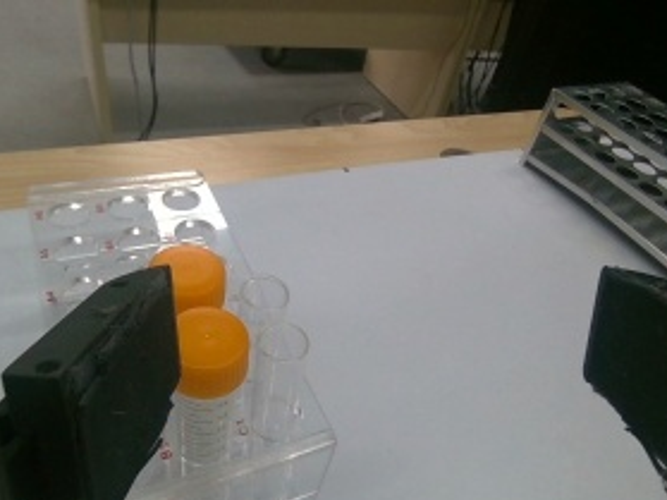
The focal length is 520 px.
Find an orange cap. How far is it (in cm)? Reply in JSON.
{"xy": [211, 328], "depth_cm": 12.4}
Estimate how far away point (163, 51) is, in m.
2.14
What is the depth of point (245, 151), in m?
0.45
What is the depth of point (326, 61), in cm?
234.4
